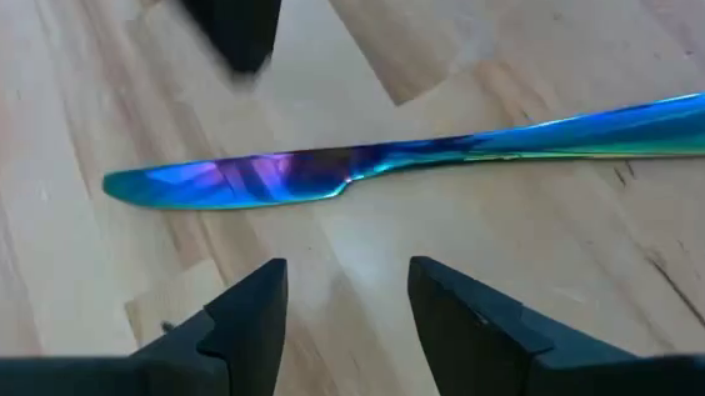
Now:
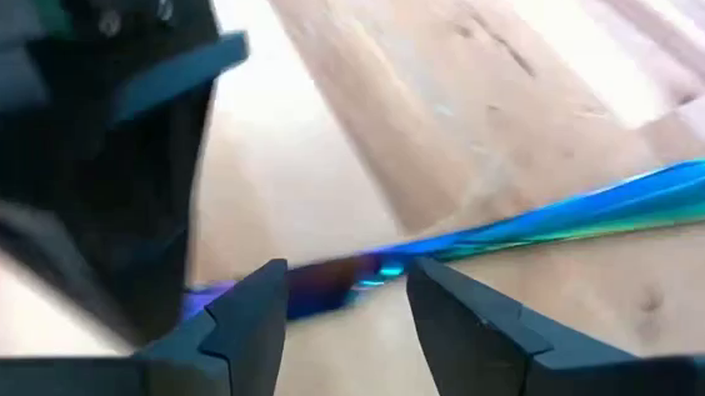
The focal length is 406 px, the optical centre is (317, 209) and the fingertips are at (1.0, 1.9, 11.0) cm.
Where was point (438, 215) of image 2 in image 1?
[426, 86]
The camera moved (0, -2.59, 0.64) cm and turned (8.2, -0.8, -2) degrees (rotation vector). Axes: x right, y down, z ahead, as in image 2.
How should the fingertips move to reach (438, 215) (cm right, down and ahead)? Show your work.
In image 1: (426, 86)
Lens distortion: small
Corrected for the turn = (426, 86) rotated by (-8.2, 0.8, 2) degrees = (432, 151)
Disparity in y = 151 - 215 = -64 px
Pixels from centre = 151 - 209 = -58 px
Depth = (focal length * move down - pixels from centre * move ahead) / disparity = (406 * (-2.59) - (-58) * 0.64) / (-64) = (-1051.54 - (-37.12)) / (-64) = -1014.42 / (-64) = 15.9 cm
Right of the camera = (x - centre x) * depth / focal length = (438 - 317) * 15.9 / 406 = 4.7 cm
Down from the camera = (y - centre y) * depth / focal length = (215 - 209) * 15.9 / 406 = 0.2 cm
From the fingertips = (right, down, depth) - fingertips = (4.7, 0.2, 15.9) - (1.0, 1.9, 11.0) = (3.7, -1.7, 4.9) cm
Would closing now pinch that exact spot? no
